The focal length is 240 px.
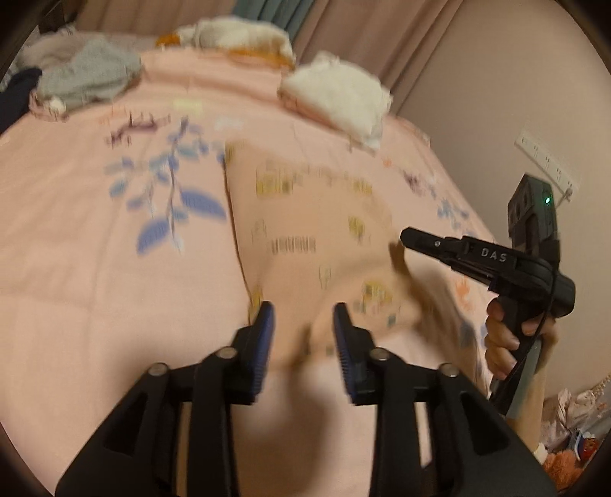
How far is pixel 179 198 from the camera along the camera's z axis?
193mm

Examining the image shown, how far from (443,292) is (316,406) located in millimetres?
229

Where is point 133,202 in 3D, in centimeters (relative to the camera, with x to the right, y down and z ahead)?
(-15.6, -4.2, 16.5)

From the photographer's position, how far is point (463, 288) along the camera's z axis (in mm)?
292

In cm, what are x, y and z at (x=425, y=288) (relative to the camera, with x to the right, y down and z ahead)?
(14.1, 4.6, 24.9)

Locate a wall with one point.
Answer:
[516, 96]

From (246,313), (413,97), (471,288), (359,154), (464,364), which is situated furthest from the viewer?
(413,97)

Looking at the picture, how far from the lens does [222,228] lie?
190 mm

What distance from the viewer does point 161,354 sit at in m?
0.105

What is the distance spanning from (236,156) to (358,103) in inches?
16.85

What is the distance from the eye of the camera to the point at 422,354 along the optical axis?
0.579 ft

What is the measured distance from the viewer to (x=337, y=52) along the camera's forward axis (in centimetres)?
101.9

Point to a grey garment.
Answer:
(88,77)

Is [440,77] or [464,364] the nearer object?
[464,364]

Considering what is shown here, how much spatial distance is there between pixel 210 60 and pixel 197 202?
516mm

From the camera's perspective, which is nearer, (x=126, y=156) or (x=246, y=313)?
(x=246, y=313)

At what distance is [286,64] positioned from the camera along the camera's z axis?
1.848 ft

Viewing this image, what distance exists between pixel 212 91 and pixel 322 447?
63.8 cm

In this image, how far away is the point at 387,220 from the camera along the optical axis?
0.255 metres
